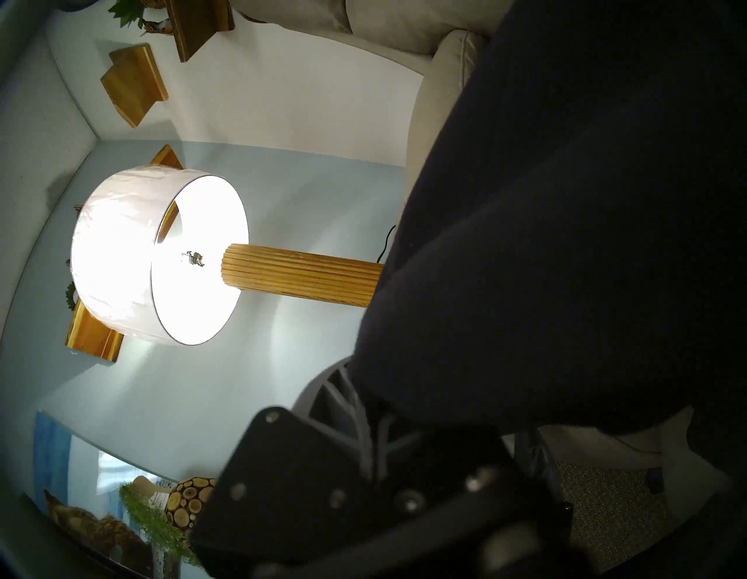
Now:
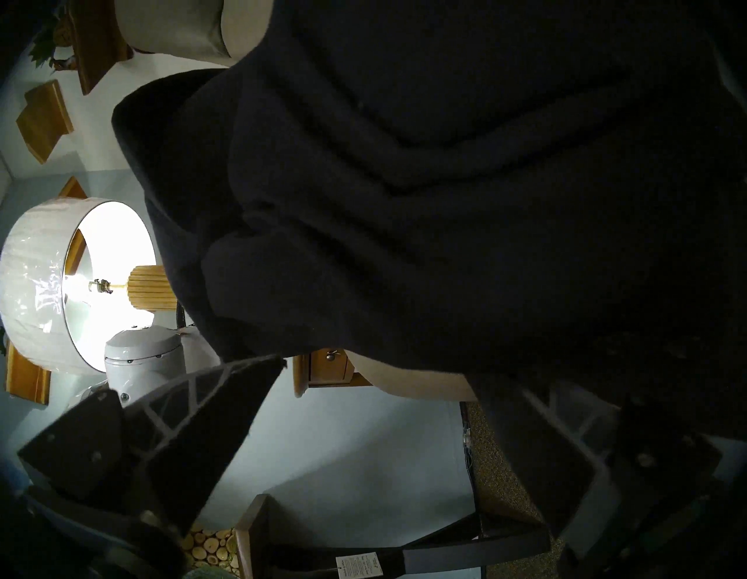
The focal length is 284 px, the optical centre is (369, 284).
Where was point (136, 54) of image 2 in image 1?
[239, 24]
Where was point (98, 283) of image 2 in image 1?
[191, 255]
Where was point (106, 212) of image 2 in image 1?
[205, 185]
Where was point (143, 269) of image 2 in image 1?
[238, 248]
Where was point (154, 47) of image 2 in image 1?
[266, 14]
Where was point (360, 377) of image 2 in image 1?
hidden
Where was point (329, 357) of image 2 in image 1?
hidden
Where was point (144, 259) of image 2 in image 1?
[237, 235]
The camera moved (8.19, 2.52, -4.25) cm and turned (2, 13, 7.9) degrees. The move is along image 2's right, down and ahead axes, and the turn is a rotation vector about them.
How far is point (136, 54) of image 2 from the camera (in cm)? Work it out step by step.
Same point in image 1: (239, 24)
Lens distortion: too large to triangulate
Depth ≈ 77.5 cm
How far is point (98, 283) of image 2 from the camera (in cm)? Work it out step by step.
Same point in image 1: (191, 255)
Lens distortion: too large to triangulate
Depth ≈ 64.4 cm
